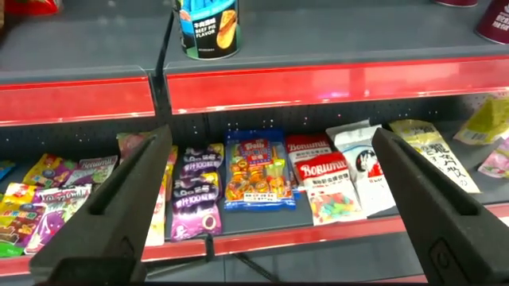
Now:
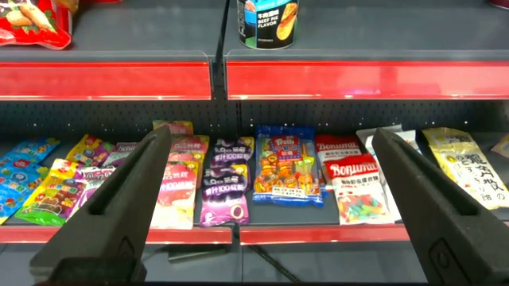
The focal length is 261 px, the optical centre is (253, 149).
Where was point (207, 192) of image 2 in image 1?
[178, 204]
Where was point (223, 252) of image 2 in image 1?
[203, 261]
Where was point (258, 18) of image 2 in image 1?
[194, 28]
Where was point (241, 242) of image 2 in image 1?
[215, 253]
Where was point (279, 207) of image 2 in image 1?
[252, 213]
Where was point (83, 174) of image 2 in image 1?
[42, 197]
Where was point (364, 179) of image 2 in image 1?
[335, 178]
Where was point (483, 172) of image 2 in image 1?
[446, 161]
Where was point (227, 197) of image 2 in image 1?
[198, 208]
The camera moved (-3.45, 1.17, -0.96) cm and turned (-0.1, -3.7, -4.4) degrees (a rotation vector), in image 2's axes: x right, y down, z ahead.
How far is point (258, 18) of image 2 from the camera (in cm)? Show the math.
Same point in image 1: (194, 28)
Lens distortion: small
With the camera's turn undone = (194, 28) rotated by (0.1, 3.7, 4.4) degrees = (221, 25)
Shift in x = 221 − 258 = -37 px
Pixels from centre = 221 − 253 = -32 px
Depth = (focal length × move right − pixels from centre × move ahead) ÷ shift = (261 × (-3.45) − (-32) × (-0.96)) ÷ (-37) = (-900.45 − 30.72) ÷ (-37) = -931.17 ÷ (-37) = 25.2 cm
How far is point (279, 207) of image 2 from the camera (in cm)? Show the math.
Same point in image 1: (252, 213)
Lens distortion: small
With the camera's turn undone = (252, 213) rotated by (0.1, 3.7, 4.4) degrees = (264, 213)
Shift in x = 264 − 279 = -15 px
Pixels from centre = 264 − 253 = 11 px
Depth = (focal length × move right − pixels from centre × move ahead) ÷ shift = (261 × (-3.45) − 11 × (-0.96)) ÷ (-15) = (-900.45 − (-10.56)) ÷ (-15) = -889.89 ÷ (-15) = 59.3 cm
